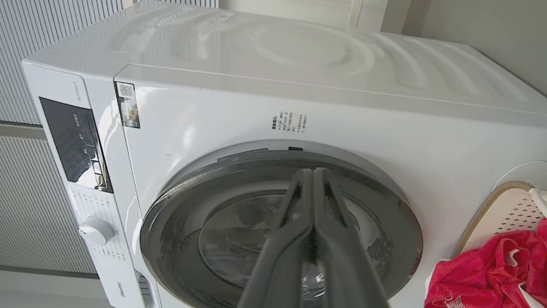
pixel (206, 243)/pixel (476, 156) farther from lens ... pixel (206, 243)
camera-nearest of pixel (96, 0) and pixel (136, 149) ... pixel (136, 149)
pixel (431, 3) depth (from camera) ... 96 centimeters
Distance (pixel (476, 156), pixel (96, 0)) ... 132 centimeters
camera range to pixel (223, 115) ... 43 centimeters
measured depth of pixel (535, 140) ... 42 centimeters
